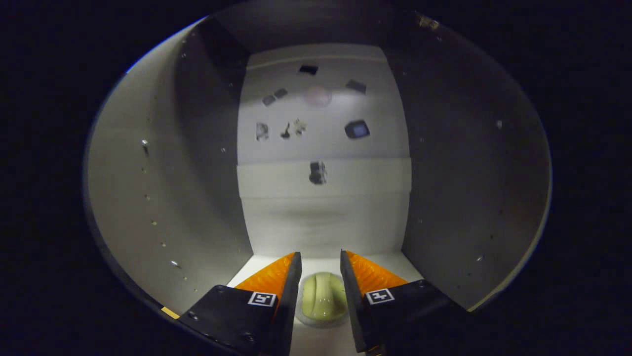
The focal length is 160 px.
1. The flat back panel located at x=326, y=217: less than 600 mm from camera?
Yes.
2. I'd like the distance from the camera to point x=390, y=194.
280 mm.
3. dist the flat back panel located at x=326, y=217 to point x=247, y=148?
217 mm.
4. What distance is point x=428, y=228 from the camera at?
211 mm.
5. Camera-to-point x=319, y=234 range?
299 mm.
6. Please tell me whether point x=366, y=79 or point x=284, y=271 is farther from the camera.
Point x=366, y=79.
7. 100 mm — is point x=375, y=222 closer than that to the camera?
No.
